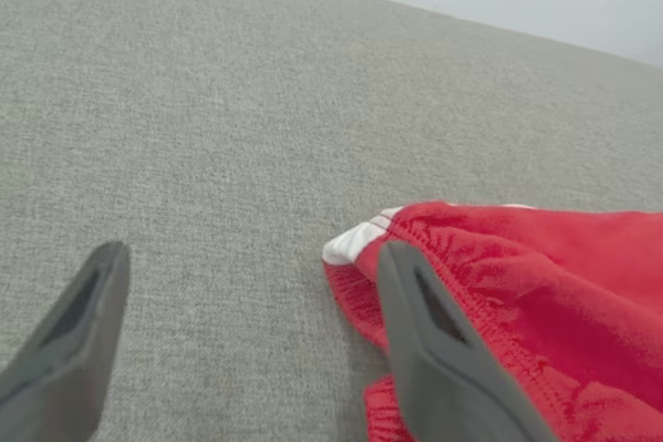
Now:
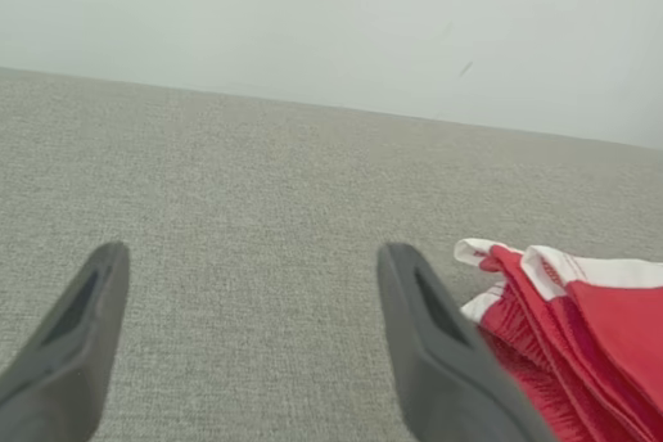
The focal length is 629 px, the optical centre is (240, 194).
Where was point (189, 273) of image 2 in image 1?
[183, 159]
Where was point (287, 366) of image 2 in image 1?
[297, 275]
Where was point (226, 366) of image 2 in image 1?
[229, 271]
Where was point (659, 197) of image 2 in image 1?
out of view
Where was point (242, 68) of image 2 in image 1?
out of view
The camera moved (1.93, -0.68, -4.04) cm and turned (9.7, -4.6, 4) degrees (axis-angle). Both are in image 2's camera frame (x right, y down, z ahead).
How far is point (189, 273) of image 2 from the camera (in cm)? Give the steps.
Same point in image 1: (183, 159)
Lens distortion: small
Corrected for the turn = (183, 159) rotated by (-9.7, 4.6, -4) degrees = (235, 268)
Parallax in x = 235 − 189 = 46 px
Pixels from centre = 235 − 240 = -5 px
Depth = (focal length × move right − pixels from centre × move ahead) / parallax = (629 × 1.93 − (-5) × (-4.04)) / 46 = (1213.97 − 20.2) / 46 = 1193.77 / 46 = 26.0 cm
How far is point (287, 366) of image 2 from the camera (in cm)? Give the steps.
Same point in image 1: (297, 275)
Lens distortion: small
Corrected for the turn = (297, 275) rotated by (-9.7, 4.6, -4) degrees = (361, 382)
Parallax in x = 361 − 287 = 74 px
Pixels from centre = 361 − 240 = 121 px
Depth = (focal length × move right − pixels from centre × move ahead) / parallax = (629 × 1.93 − 121 × (-4.04)) / 74 = (1213.97 − (-488.84)) / 74 = 1702.81 / 74 = 23.0 cm
